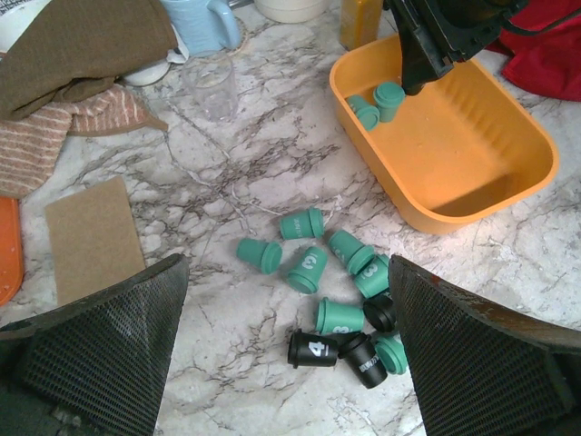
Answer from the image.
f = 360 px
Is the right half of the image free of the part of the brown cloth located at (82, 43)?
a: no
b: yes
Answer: b: yes
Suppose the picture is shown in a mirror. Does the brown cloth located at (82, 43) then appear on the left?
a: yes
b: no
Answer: b: no
